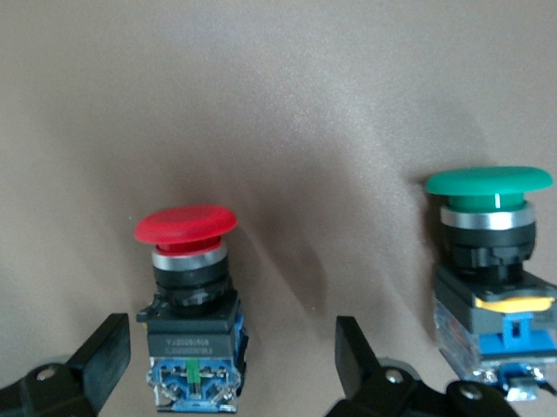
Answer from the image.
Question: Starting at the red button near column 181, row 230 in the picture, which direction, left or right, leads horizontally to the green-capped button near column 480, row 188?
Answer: Right.

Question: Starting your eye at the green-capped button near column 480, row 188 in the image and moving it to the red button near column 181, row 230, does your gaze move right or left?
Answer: Left.

